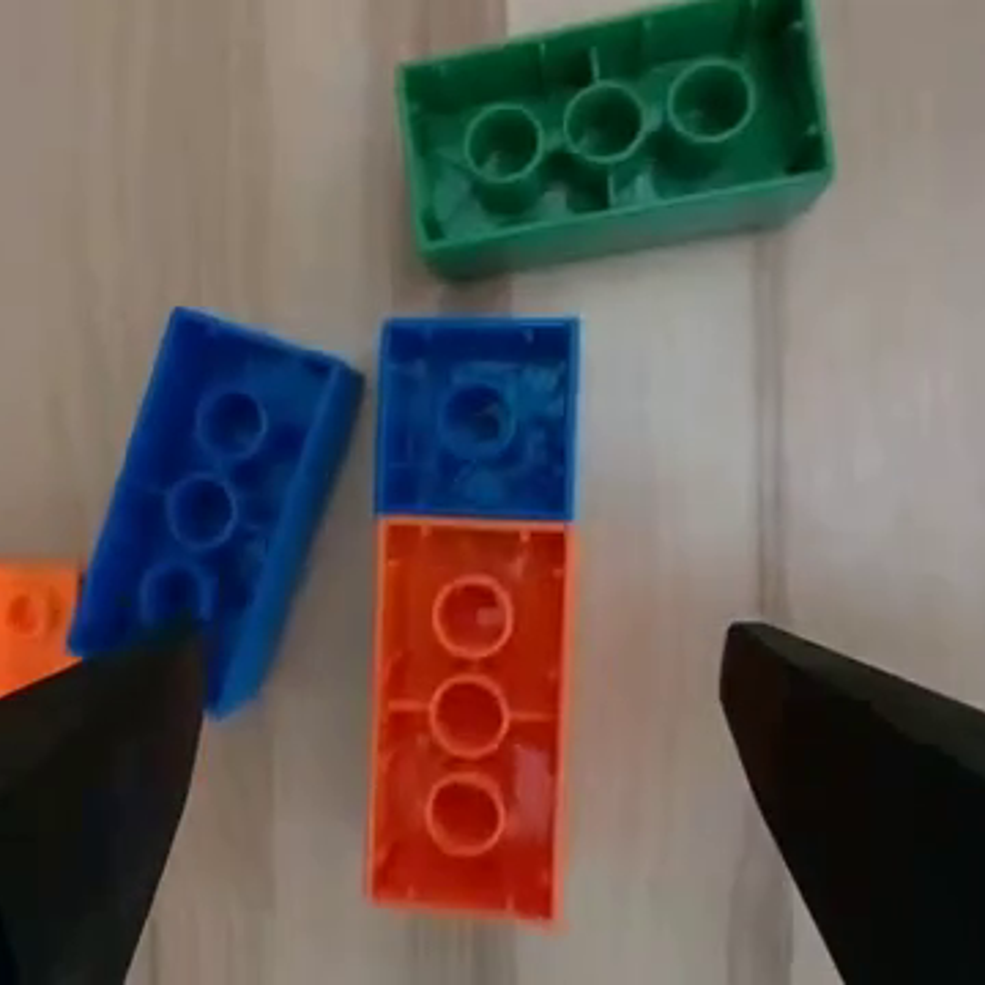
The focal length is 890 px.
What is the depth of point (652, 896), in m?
0.16
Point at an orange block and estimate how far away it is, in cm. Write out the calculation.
Pixel: (471, 573)
Edges: (462, 909), (477, 521)
Apparent span = sqrt((477 - 462)^2 + (909 - 521)^2) = 388 px
Physical span: about 6.3 cm
Depth = focal length * physical span / apparent span = 890 * 6.3 / 388 = 14.5 cm
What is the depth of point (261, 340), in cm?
15.0
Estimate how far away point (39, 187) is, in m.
0.18
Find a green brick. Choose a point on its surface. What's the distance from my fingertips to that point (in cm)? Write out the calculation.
Where the fingertips would meet: pixel (478, 646), depth: about 10.9 cm
Green brick: pixel (616, 135), depth: about 14.4 cm
Ahead = object depth - fingertip depth = 14.4 - 10.9 = 3.5 cm
Right of the fingertips: about 2.6 cm
Down from the fingertips: about -7.8 cm
Distance = sqrt(ahead^2 + right^2 + down^2) = sqrt(3.5^2 + 2.6^2 + (-7.8)^2) = 8.9 cm
